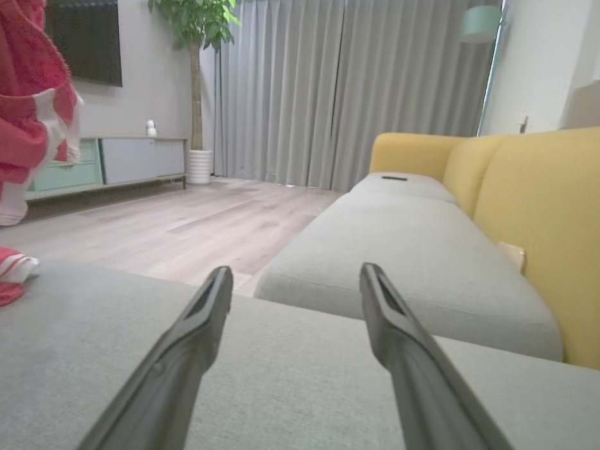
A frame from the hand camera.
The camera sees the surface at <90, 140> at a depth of 212 cm.
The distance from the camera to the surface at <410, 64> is 337 cm.
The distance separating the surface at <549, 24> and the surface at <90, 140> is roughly 288 cm.
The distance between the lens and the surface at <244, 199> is 297 cm.
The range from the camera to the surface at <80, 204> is 236 cm.
